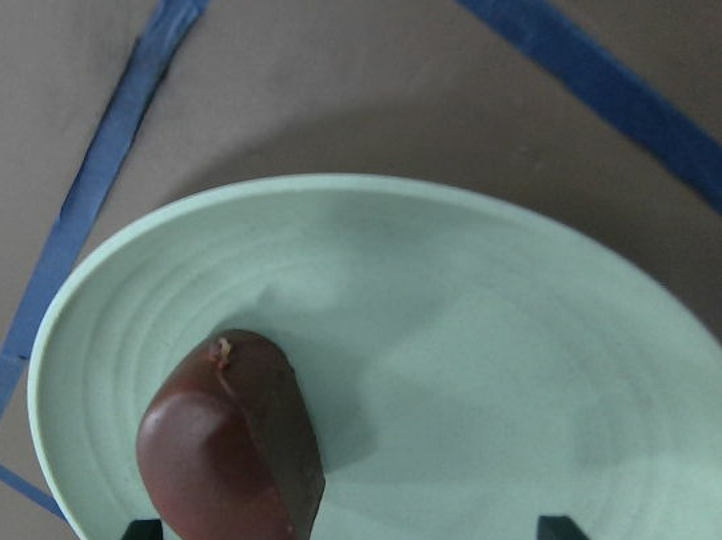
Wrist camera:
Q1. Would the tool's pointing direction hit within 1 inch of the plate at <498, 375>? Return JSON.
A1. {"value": false}

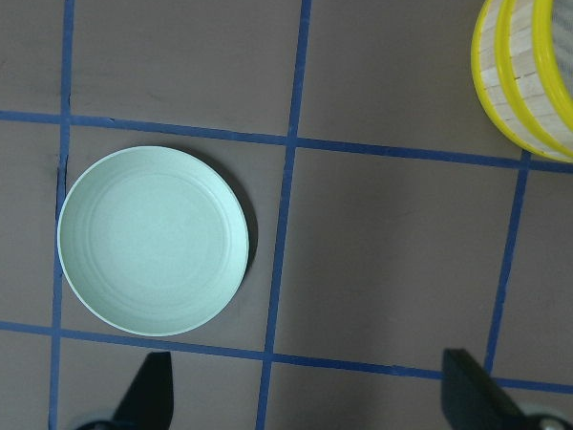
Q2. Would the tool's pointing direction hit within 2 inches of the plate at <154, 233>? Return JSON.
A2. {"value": false}

